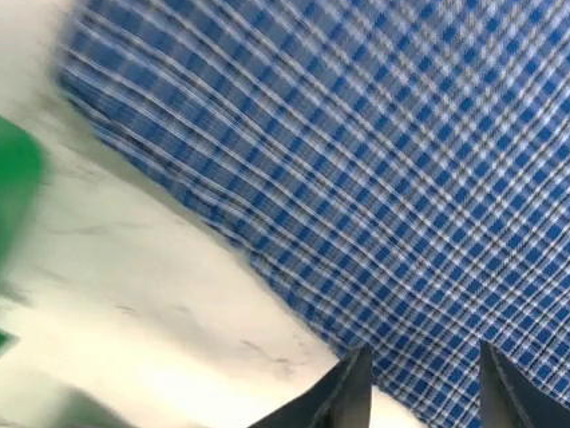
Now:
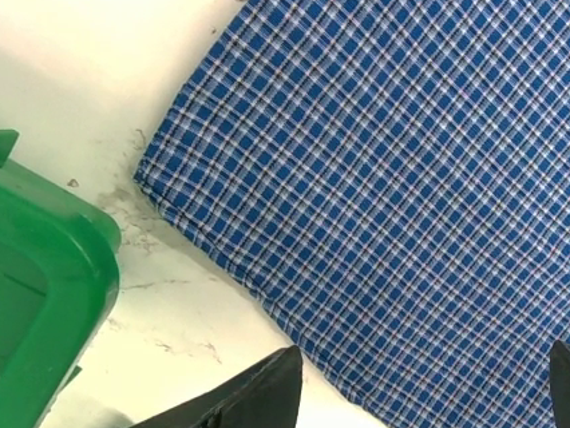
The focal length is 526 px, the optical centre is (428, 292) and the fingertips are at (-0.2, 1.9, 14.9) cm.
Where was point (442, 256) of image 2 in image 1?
[484, 195]
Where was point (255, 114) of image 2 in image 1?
out of view
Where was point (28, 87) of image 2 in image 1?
out of view
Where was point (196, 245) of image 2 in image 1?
[148, 176]
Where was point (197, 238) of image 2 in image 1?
[149, 167]
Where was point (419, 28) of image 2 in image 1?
out of view
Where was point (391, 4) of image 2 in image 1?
out of view
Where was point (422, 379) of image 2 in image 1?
[454, 354]
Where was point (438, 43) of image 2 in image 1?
out of view
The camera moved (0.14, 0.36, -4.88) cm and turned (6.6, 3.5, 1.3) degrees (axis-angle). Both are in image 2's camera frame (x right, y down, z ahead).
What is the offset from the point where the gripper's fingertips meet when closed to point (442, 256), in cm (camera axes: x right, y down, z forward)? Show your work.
Same point in image 1: (484, 195)
Lens distortion: small
With the camera's turn undone = (484, 195) rotated by (-6.6, -3.5, -1.3) degrees = (450, 256)
Shift in x = 450 - 442 = 8 px, too small to triangulate
Depth ≈ 19.7 cm
Right of the camera = (x - centre x) · depth / focal length = (442 - 428) · 19.7 / 526 = 0.5 cm
Down from the camera = (y - centre y) · depth / focal length = (256 - 292) · 19.7 / 526 = -1.3 cm
Offset = (right, down, depth) - fingertips = (0.5, -1.3, 19.7) - (-0.2, 1.9, 14.9) = (0.7, -3.2, 4.8) cm
If I closed now, would that point be between the fingertips? no
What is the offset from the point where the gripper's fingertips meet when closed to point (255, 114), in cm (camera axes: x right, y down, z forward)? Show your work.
Same point in image 1: out of view, so can't triangulate
Depth ≈ 16.7 cm
Right of the camera = (x - centre x) · depth / focal length = (255 - 428) · 16.7 / 526 = -5.5 cm
Down from the camera = (y - centre y) · depth / focal length = (114 - 292) · 16.7 / 526 = -5.7 cm
Offset = (right, down, depth) - fingertips = (-5.5, -5.7, 16.7) - (-0.2, 1.9, 14.9) = (-5.3, -7.6, 1.8) cm
If I closed now, would that point be between the fingertips? no
